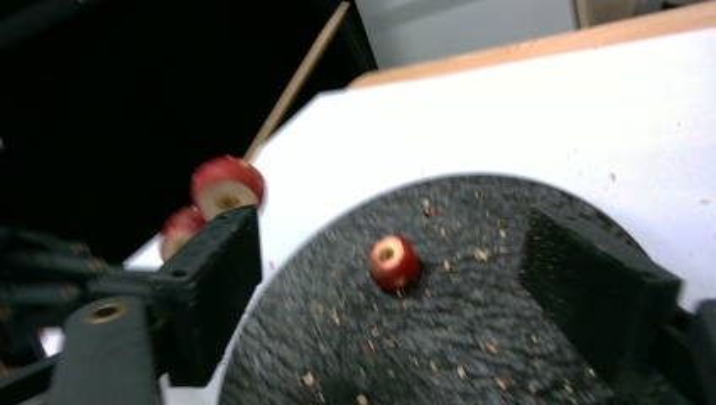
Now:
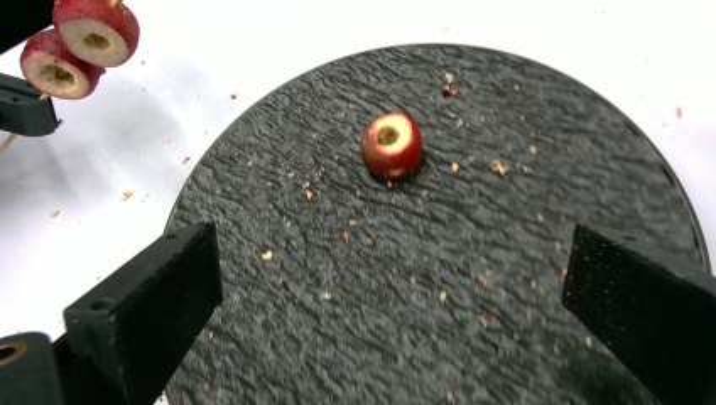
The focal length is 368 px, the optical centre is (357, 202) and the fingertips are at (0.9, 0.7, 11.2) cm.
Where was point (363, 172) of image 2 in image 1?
[377, 291]
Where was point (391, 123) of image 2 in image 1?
[386, 244]
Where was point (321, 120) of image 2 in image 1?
[338, 260]
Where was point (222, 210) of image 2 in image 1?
[269, 351]
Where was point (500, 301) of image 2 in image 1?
[510, 361]
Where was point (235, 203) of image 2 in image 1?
[279, 342]
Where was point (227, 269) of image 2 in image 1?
[278, 400]
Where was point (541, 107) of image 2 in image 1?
[498, 201]
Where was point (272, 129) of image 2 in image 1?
[301, 277]
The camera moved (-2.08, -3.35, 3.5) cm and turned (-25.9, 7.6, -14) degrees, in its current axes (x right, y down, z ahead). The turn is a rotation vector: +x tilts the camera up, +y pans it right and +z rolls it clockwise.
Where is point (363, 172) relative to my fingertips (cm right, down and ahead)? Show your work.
Same point in image 1: (377, 291)
Lens distortion: small
With the camera's turn undone = (377, 291) rotated by (25.9, -7.6, 14) degrees = (326, 119)
Disparity in y = 119 - 172 = -53 px
Pixels from centre = 119 - 202 = -83 px
Depth = (focal length · move down - pixels from centre · move ahead) / disparity = (368 · (-3.35) - (-83) · 3.5) / (-53) = (-1232.8 - (-290.5)) / (-53) = -942.3 / (-53) = 17.8 cm
Right of the camera = (x - centre x) · depth / focal length = (363 - 357) · 17.8 / 368 = 0.3 cm
Down from the camera = (y - centre y) · depth / focal length = (172 - 202) · 17.8 / 368 = -1.5 cm
From the fingertips = (right, down, depth) - fingertips = (0.3, -1.5, 17.8) - (0.9, 0.7, 11.2) = (-0.6, -2.2, 6.6) cm
Would closing now pinch that exact spot? no
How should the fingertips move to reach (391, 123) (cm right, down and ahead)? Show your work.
Same point in image 1: (386, 244)
Lens distortion: small
With the camera's turn undone = (386, 244) rotated by (25.9, -7.6, 14) degrees = (347, 74)
Disparity in y = 74 - 123 = -49 px
Pixels from centre = 74 - 202 = -128 px
Depth = (focal length · move down - pixels from centre · move ahead) / disparity = (368 · (-3.35) - (-128) · 3.5) / (-49) = (-1232.8 - (-448)) / (-49) = -784.8 / (-49) = 16.0 cm
Right of the camera = (x - centre x) · depth / focal length = (391 - 357) · 16.0 / 368 = 1.5 cm
Down from the camera = (y - centre y) · depth / focal length = (123 - 202) · 16.0 / 368 = -3.4 cm
From the fingertips = (right, down, depth) - fingertips = (1.5, -3.4, 16.0) - (0.9, 0.7, 11.2) = (0.6, -4.1, 4.8) cm
Would closing now pinch that exact spot? no
